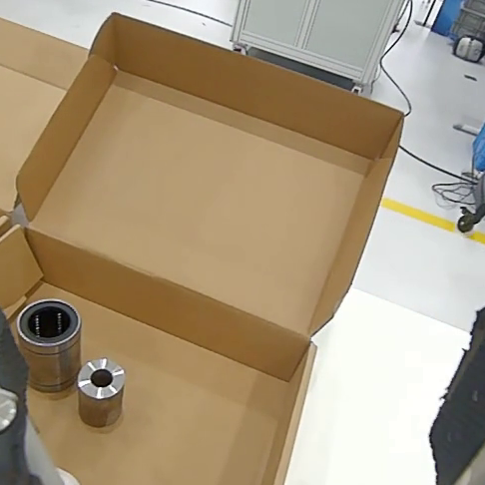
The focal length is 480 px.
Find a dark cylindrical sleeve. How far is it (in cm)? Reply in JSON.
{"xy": [47, 343], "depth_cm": 38.4}
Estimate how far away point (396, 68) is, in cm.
355.9
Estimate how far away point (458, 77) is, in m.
3.795
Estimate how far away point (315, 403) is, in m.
0.479
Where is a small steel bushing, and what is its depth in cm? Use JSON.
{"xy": [102, 389], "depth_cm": 38.9}
